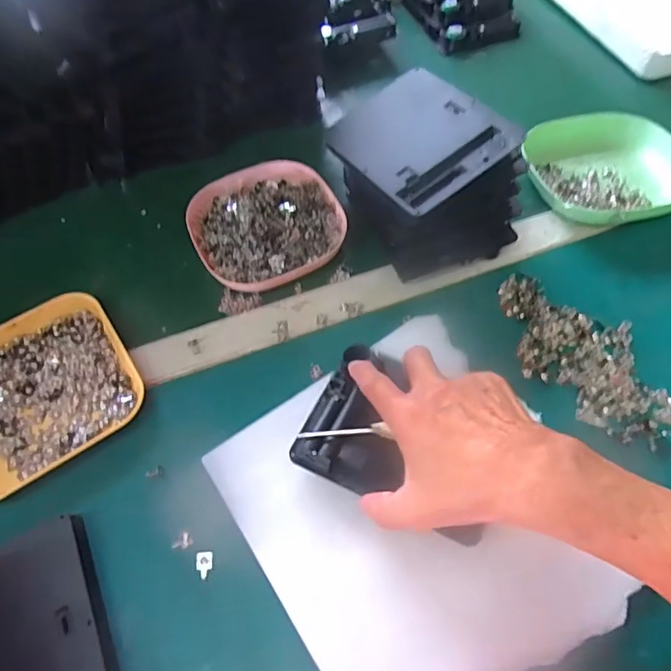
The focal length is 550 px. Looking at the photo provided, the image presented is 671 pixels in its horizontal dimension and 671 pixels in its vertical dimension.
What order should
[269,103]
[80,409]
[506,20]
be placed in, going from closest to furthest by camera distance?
[80,409] < [269,103] < [506,20]

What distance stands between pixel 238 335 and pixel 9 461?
193mm

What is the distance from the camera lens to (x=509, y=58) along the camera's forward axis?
65.4 centimetres

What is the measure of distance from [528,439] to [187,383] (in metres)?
0.260

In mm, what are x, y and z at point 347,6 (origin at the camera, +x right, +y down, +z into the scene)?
(15, -411, 664)

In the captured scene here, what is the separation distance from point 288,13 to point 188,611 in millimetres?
504

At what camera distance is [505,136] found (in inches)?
16.64

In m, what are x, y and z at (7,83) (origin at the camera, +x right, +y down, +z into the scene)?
(-0.269, -0.206, 0.434)

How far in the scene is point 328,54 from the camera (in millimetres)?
655

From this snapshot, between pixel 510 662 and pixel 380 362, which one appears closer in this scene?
pixel 510 662

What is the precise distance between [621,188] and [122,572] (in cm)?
53.6

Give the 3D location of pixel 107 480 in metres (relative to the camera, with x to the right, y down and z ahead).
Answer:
(-0.166, 0.105, 0.402)

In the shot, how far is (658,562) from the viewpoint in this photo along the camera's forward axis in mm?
272

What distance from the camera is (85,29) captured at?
44.4cm

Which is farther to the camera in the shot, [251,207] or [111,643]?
[251,207]

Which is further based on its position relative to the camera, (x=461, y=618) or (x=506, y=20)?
(x=506, y=20)

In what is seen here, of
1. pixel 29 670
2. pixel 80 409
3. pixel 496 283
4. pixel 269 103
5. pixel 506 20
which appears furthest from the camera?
pixel 506 20

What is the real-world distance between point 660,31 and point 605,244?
0.333m

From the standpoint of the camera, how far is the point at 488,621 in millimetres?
353

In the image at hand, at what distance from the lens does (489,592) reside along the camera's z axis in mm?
359

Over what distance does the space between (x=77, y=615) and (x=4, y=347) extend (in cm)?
23.1

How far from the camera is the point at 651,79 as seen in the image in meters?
0.613

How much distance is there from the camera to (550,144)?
54.2 cm
